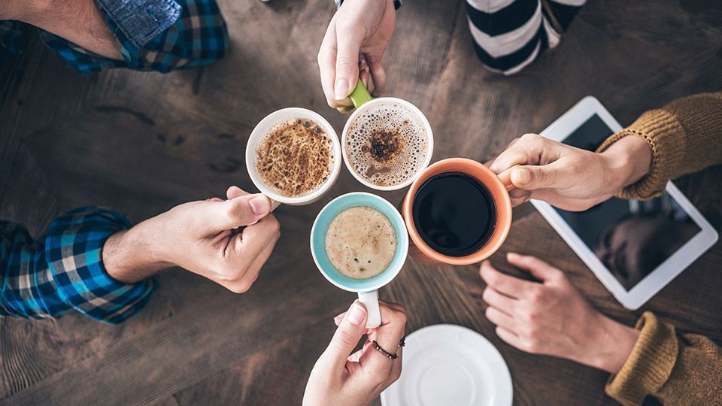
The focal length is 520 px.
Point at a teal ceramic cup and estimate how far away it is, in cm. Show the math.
Pixel: (350, 282)
Edge pixels: (347, 193), (375, 325)
Size in the image = sqrt((375 - 347)^2 + (325 - 193)^2) = 135 px
Actual size ≈ 12.2 cm
Distance from the camera = focal length * actual size / size in the image = 520 * 12.2 / 135 = 47.0 cm
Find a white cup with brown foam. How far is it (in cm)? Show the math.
Pixel: (386, 141)
Edge pixels: (359, 80), (405, 186)
Size in the image = sqrt((405 - 359)^2 + (186 - 80)^2) = 116 px
Actual size ≈ 10.7 cm
Distance from the camera = focal length * actual size / size in the image = 520 * 10.7 / 116 = 48.0 cm
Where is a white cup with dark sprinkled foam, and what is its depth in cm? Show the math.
Pixel: (270, 168)
Edge pixels: (271, 210), (307, 109)
Size in the image = sqrt((307 - 271)^2 + (210 - 109)^2) = 107 px
Actual size ≈ 9.8 cm
Distance from the camera = focal length * actual size / size in the image = 520 * 9.8 / 107 = 47.6 cm
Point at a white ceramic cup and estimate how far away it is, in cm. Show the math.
Pixel: (262, 134)
Edge pixels: (283, 108), (298, 204)
Size in the image = sqrt((298 - 283)^2 + (204 - 108)^2) = 97 px
Actual size ≈ 8.8 cm
Distance from the camera = focal length * actual size / size in the image = 520 * 8.8 / 97 = 47.2 cm
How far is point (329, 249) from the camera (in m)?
0.487
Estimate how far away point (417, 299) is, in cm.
61.0
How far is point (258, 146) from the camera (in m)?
0.483
